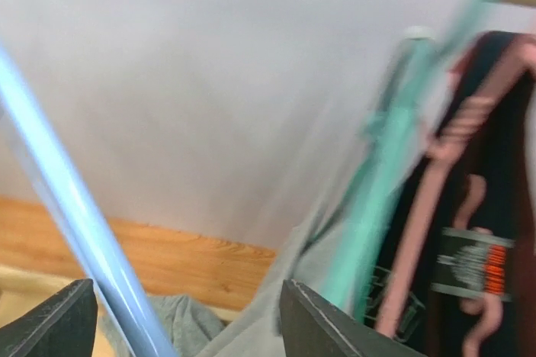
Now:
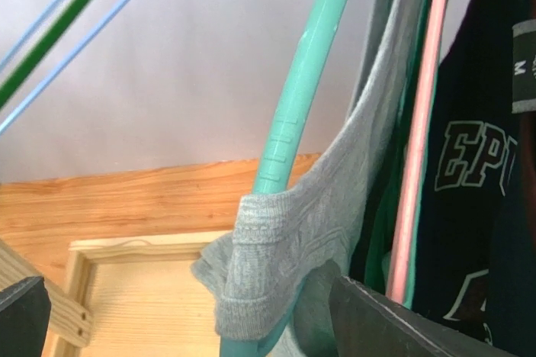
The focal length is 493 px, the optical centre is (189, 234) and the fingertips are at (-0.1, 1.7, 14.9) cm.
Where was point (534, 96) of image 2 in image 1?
[450, 283]
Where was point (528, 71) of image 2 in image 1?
[448, 264]
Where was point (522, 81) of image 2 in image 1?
[443, 269]
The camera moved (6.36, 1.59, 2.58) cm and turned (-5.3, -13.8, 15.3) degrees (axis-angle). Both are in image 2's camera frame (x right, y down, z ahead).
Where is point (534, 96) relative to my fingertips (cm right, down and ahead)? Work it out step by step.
Match in image 1: (450, 283)
Lens distortion: small
With the camera's turn undone = (450, 283) rotated by (5.3, 13.8, -15.3) degrees = (626, 141)
Parallax in x = 626 - 534 = 92 px
Pixels from centre = 626 - 189 = 437 px
Depth = (focal length × move right - pixels from centre × move ahead) / parallax = (493 × 6.36 - 437 × 2.58) / 92 = (3135.48 - 1127.46) / 92 = 2008.02 / 92 = 21.8 cm
Right of the camera ≈ 15.4 cm
Down from the camera ≈ -6.2 cm
Offset = (right, down, depth) - fingertips = (15.4, -6.2, 21.8) - (-0.1, 1.7, 14.9) = (15.5, -7.9, 6.9) cm
Between the fingers? no
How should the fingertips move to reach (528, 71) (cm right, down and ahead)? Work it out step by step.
Match in image 1: (448, 264)
Lens distortion: small
With the camera's turn undone = (448, 264) rotated by (5.3, 13.8, -15.3) degrees = (618, 120)
Parallax in x = 618 - 528 = 90 px
Pixels from centre = 618 - 189 = 429 px
Depth = (focal length × move right - pixels from centre × move ahead) / parallax = (493 × 6.36 - 429 × 2.58) / 90 = (3135.48 - 1106.82) / 90 = 2028.66 / 90 = 22.5 cm
Right of the camera ≈ 15.7 cm
Down from the camera ≈ -7.6 cm
Offset = (right, down, depth) - fingertips = (15.7, -7.6, 22.5) - (-0.1, 1.7, 14.9) = (15.8, -9.3, 7.6) cm
Between the fingers? no
